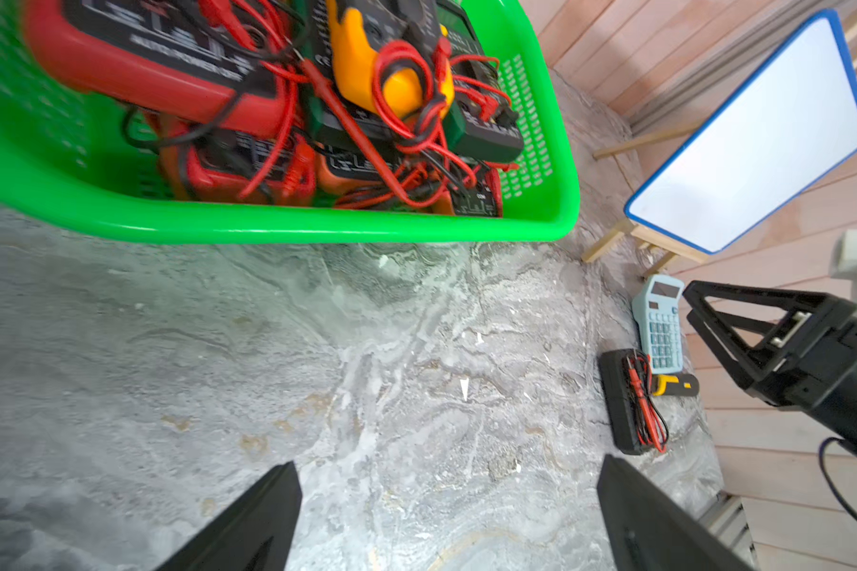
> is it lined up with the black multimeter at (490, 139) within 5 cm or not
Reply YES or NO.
NO
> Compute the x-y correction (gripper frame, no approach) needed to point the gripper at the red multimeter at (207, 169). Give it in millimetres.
Move the gripper 122 mm left and 67 mm up.
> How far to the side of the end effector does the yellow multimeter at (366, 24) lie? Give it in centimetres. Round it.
4 cm left, approximately.
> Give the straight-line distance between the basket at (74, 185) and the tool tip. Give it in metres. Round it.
It measures 0.16 m.
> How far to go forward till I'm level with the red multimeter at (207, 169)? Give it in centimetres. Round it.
It's 11 cm.
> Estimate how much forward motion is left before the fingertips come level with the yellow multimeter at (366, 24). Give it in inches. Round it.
5 in more.
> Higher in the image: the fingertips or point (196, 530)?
The fingertips are higher in the image.
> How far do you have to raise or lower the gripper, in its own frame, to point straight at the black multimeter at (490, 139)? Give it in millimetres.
It's 75 mm up in the gripper's frame.
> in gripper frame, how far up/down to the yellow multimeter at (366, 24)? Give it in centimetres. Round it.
Move 13 cm up.
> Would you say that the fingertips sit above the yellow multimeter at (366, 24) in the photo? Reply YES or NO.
NO.
